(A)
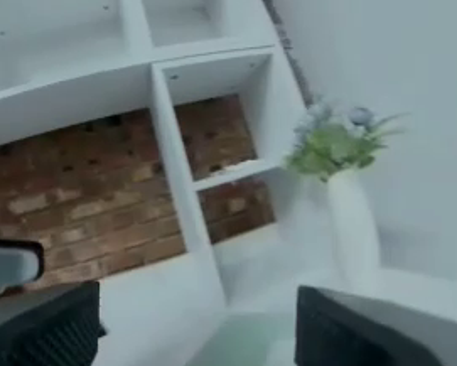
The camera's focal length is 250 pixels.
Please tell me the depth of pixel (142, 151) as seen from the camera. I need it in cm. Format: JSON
{"answer_cm": 71.3}
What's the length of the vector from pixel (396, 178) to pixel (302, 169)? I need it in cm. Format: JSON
{"answer_cm": 36.3}
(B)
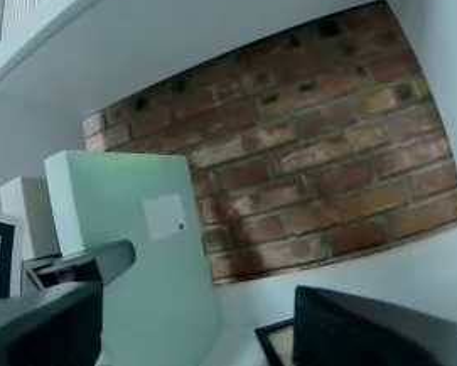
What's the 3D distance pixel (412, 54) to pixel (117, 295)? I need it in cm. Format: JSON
{"answer_cm": 64.4}
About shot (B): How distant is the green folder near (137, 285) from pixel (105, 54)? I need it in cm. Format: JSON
{"answer_cm": 34.6}
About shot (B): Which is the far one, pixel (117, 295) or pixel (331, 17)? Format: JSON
{"answer": "pixel (331, 17)"}
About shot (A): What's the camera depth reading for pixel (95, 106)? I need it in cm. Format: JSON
{"answer_cm": 54.3}
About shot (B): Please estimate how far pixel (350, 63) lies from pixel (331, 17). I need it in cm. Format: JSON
{"answer_cm": 10.9}
